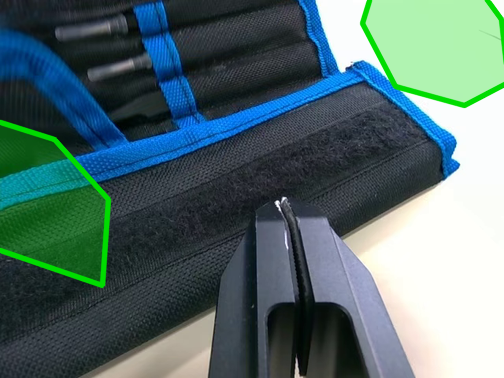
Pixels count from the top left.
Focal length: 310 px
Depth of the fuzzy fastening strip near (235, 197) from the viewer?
4.2 in

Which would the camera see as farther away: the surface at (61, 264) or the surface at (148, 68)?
the surface at (148, 68)

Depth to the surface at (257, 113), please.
5.1 in

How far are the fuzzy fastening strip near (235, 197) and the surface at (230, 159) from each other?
0.6 in

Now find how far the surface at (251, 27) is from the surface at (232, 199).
3.0 in

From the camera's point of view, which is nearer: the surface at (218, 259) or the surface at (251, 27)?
the surface at (218, 259)

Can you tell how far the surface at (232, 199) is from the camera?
4.2 in

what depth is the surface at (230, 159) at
4.4 in

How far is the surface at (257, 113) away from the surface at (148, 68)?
1.8 in

